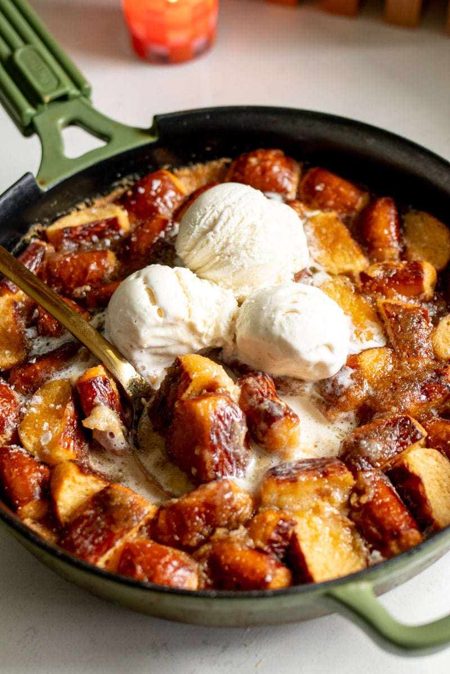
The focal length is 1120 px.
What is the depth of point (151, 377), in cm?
50.9
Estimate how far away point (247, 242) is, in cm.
52.3
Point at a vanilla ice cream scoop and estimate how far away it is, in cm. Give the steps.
Pixel: (241, 239)
Edges: (180, 224), (308, 255)
Size in pixels = sqrt((308 - 180)^2 + (255 - 224)^2) = 132 px
True size ≈ 6.2 cm
Distance from the camera = focal length * true size / size in pixels = 1120 * 6.2 / 132 = 52.6 cm
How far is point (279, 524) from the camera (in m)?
0.44
